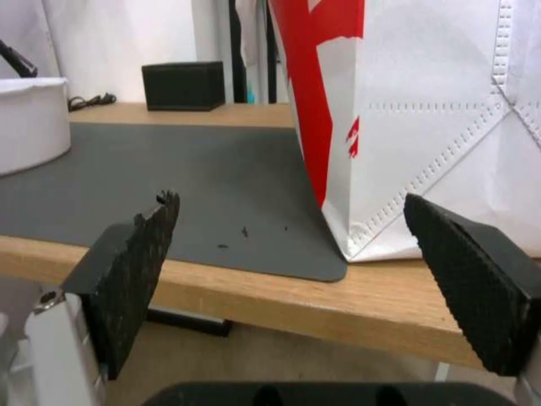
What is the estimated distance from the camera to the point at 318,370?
110.0 cm

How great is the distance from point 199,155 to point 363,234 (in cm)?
32.1

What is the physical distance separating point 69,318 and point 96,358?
0.042ft

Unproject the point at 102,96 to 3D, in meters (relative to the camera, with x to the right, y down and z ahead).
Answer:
(-0.611, -0.300, 1.005)

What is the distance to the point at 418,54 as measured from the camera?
18.2 cm

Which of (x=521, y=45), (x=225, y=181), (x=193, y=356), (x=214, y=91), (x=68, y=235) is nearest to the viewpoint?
(x=521, y=45)

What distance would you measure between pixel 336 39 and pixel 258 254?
0.14 meters

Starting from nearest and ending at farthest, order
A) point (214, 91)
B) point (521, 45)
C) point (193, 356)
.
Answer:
point (521, 45) → point (214, 91) → point (193, 356)

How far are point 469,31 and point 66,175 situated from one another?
502 mm

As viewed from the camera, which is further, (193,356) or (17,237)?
(193,356)

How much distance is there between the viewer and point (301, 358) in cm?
114.0

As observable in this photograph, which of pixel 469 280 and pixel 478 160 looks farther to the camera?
pixel 478 160

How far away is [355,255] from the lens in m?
0.21

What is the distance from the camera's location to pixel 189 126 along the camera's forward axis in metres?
0.62

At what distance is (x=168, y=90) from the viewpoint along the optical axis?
77.8cm

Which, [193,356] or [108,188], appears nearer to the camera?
[108,188]

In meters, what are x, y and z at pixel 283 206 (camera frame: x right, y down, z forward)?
(0.015, 0.001, 0.301)

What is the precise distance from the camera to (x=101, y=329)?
7.3cm

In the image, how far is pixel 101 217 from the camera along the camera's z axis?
0.32 m

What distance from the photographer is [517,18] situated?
0.562ft

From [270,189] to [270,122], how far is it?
12.54 inches

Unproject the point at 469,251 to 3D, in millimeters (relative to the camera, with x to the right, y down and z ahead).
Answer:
(63, 11, 87)

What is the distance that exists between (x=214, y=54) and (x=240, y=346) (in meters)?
0.89
